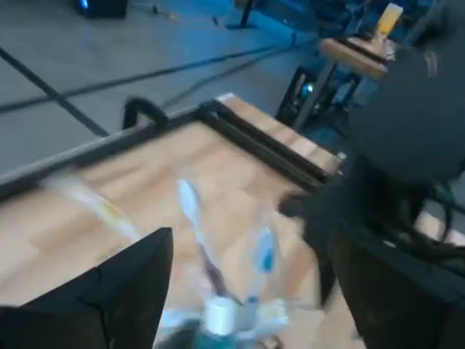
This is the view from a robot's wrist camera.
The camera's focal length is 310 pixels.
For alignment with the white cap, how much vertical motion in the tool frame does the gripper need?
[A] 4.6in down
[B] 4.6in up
A

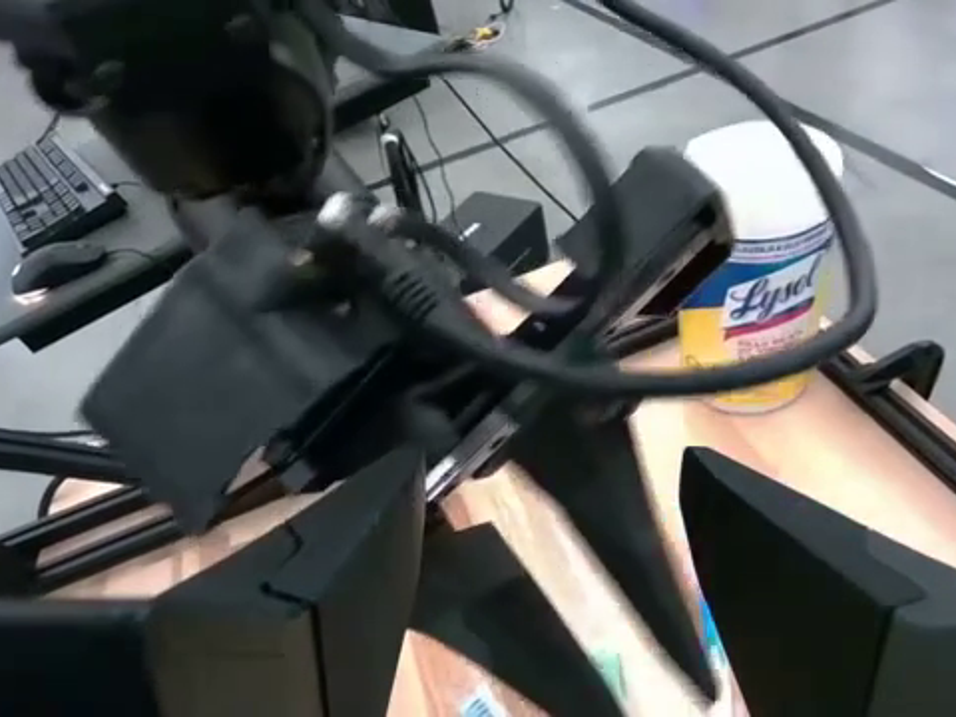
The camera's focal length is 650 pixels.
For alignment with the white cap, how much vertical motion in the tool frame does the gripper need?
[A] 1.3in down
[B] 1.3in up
B

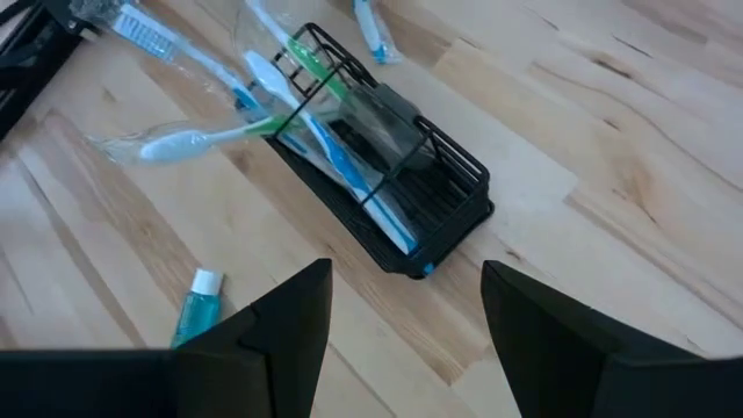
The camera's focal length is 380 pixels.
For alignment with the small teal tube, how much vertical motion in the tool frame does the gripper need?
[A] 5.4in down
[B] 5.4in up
A

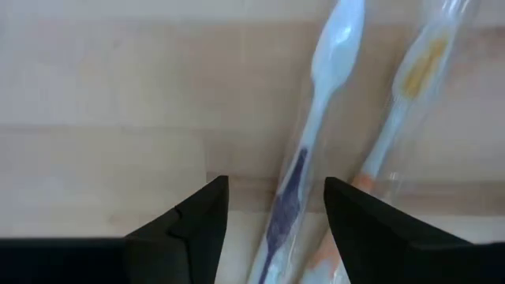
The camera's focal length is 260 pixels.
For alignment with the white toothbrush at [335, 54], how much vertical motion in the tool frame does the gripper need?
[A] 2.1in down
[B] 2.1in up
B

